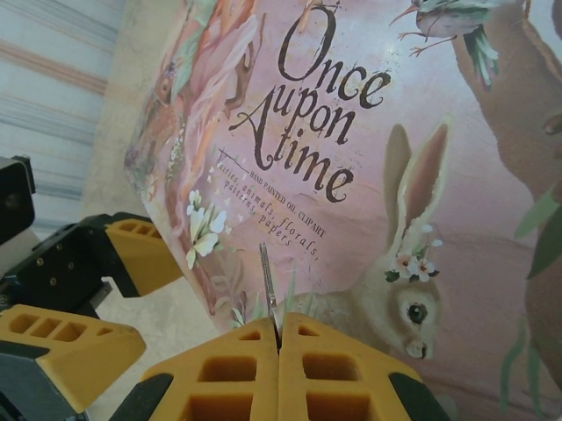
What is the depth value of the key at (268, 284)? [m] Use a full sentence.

Along the camera's viewing axis, the key at (268, 284) is 0.112 m out.

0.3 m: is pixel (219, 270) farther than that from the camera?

no

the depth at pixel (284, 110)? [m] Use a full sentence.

Measured from the camera, pixel (284, 110) is 0.116 m away.

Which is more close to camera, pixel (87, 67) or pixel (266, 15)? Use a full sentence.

Between pixel (266, 15) and pixel (87, 67), the nearer to the camera turns out to be pixel (266, 15).

